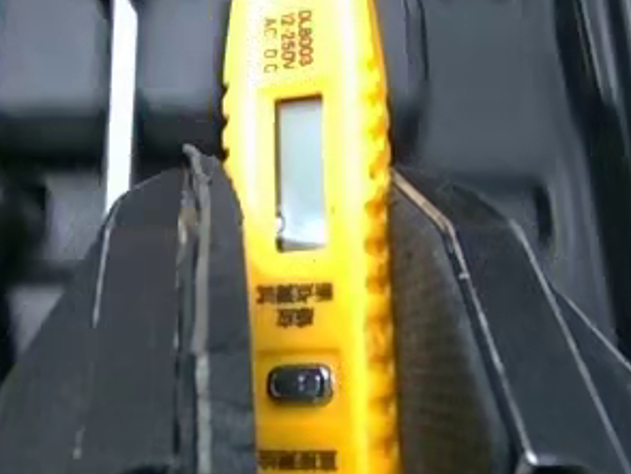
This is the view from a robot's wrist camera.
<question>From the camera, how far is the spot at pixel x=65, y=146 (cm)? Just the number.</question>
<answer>13</answer>
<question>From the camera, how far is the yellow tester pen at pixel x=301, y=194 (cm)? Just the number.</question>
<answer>9</answer>
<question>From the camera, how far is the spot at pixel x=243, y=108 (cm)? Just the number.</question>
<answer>9</answer>
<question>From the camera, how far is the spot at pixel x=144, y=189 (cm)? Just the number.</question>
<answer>8</answer>
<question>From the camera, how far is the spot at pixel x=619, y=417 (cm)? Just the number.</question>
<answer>6</answer>
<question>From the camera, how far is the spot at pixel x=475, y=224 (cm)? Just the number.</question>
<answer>8</answer>
